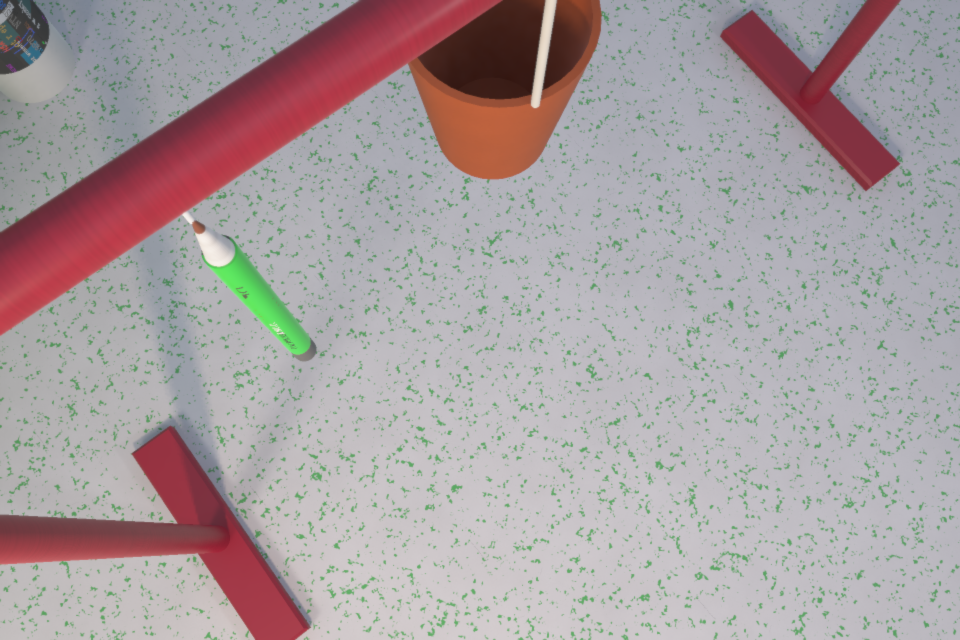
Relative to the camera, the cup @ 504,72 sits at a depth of 14.3 inches.
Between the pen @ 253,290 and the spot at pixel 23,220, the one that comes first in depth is the spot at pixel 23,220.
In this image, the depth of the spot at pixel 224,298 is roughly 23.2 inches.
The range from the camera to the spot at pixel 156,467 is 21.6 inches.
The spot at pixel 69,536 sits 12.6 inches from the camera.
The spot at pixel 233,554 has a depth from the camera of 21.1 inches.
